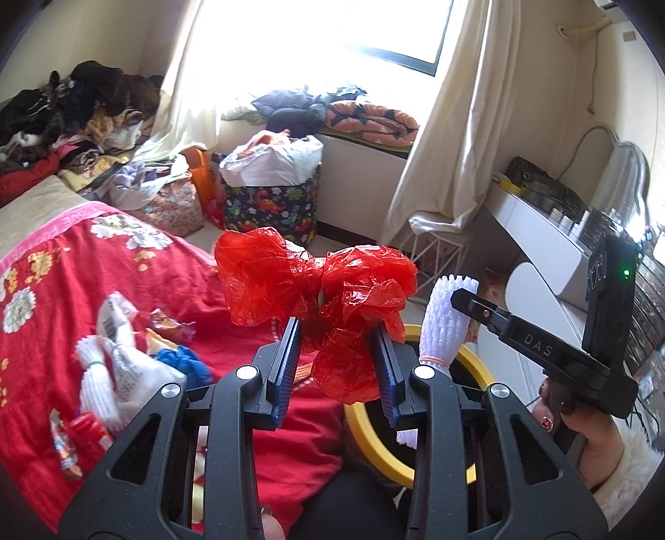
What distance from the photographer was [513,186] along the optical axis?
3.235ft

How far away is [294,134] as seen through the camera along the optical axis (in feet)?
4.242

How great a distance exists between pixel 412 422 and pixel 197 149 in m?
1.729

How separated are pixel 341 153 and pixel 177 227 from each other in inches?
40.77

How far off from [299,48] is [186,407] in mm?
2414

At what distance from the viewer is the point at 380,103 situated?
126.5 cm

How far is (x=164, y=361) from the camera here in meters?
0.219

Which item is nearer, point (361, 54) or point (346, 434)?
point (346, 434)

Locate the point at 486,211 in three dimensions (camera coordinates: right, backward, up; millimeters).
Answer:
(886, -1254, 306)

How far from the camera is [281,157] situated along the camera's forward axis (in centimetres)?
105.9

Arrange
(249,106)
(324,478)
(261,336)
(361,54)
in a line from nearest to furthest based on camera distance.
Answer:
1. (324,478)
2. (261,336)
3. (249,106)
4. (361,54)

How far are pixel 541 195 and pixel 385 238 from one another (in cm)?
92.1

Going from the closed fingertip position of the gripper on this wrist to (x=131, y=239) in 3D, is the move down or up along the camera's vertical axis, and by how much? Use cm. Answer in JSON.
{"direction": "up", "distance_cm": 9.0}

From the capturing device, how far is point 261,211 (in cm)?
118.1

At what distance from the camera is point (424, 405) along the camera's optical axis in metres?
0.067

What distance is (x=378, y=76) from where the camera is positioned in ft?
5.391

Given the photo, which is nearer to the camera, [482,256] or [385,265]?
[385,265]

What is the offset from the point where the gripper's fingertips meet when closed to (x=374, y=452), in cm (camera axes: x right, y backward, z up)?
(4.5, -8.2, -16.2)

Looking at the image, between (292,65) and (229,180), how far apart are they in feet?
4.241

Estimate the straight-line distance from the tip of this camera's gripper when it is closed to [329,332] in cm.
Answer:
1.3

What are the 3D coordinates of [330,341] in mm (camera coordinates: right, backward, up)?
(-1, -112, -35)

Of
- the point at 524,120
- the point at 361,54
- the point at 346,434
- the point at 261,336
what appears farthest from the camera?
the point at 361,54

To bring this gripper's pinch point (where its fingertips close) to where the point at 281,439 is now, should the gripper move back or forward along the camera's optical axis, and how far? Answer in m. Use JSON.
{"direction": "forward", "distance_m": 0.100}

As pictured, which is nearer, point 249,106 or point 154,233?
point 154,233

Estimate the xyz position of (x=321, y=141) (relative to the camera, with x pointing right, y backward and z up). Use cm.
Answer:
(-6.0, -137.1, 71.5)

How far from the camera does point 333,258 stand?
13.3 cm

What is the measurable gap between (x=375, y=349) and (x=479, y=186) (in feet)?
4.286
